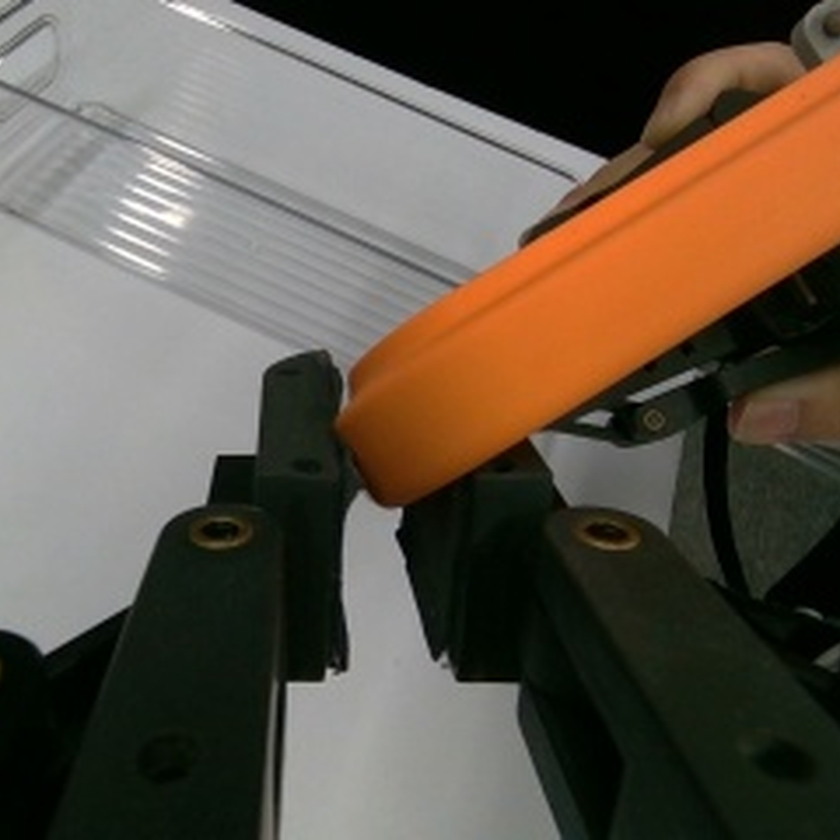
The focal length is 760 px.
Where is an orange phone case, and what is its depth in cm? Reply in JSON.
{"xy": [561, 278], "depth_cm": 8.5}
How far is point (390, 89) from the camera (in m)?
0.469
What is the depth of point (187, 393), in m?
0.322
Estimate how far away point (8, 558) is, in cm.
27.0
